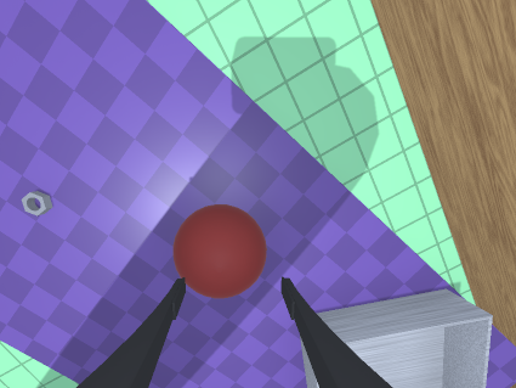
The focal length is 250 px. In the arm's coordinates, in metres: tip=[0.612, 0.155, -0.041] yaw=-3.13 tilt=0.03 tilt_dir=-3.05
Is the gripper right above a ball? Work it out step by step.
Ball: at (220, 251)
Spot straight below the gripper: (231, 261)
Offset right in the image ~ -0.007 m
Offset up in the image ~ 0.006 m
Image right, in the arm's axes = (cos(yaw), sin(yaw)) = (cos(-3.13), sin(-3.13)) = (-1.000, -0.012)
Image up, in the arm's axes = (-sin(yaw), cos(yaw)) = (0.012, -1.000)
Move = offset right * image right + offset up * image up = -0.007 * (-1.000, -0.012) + 0.006 * (0.012, -1.000) = (0.007, -0.006) m
Target = tip + move = (0.612, 0.155) + (0.007, -0.006) = (0.619, 0.149) m
Distance to move = sqrt(0.007**2 + (-0.006)**2) = 0.009 m
Lined up (within 0.02 m)? 0.009 < 0.02, so yes
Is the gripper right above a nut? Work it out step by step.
Nut: at (32, 206)
Spot straight below the gripper: (231, 261)
Offset right in the image ~ -0.156 m
Offset up in the image ~ 0.024 m
Image right, in the arm's axes = (cos(yaw), sin(yaw)) = (cos(-3.13), sin(-3.13)) = (-1.000, -0.012)
Image up, in the arm's axes = (-sin(yaw), cos(yaw)) = (0.012, -1.000)
Move = offset right * image right + offset up * image up = -0.156 * (-1.000, -0.012) + 0.024 * (0.012, -1.000) = (0.156, -0.022) m
Target = tip + move = (0.612, 0.155) + (0.156, -0.022) = (0.768, 0.133) m
Distance to move = sqrt(0.156**2 + (-0.022)**2) = 0.158 m
Lined up (within 0.02 m)? 0.158 >= 0.02, so no
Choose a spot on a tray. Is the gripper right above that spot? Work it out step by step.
Tray: at (418, 359)
Spot straight below the gripper: (231, 261)
Offset right in the image ~ 0.188 m
Offset up in the image ~ -0.134 m
Image right, in the arm's axes = (cos(yaw), sin(yaw)) = (cos(-3.13), sin(-3.13)) = (-1.000, -0.012)
Image up, in the arm's axes = (-sin(yaw), cos(yaw)) = (0.012, -1.000)
Move = offset right * image right + offset up * image up = 0.188 * (-1.000, -0.012) + (-0.134) * (0.012, -1.000) = (-0.190, 0.132) m
Target = tip + move = (0.612, 0.155) + (-0.190, 0.132) = (0.422, 0.287) m
Distance to move = sqrt((-0.190)**2 + 0.132**2) = 0.231 m
Lined up (within 0.02 m)? 0.231 >= 0.02, so no
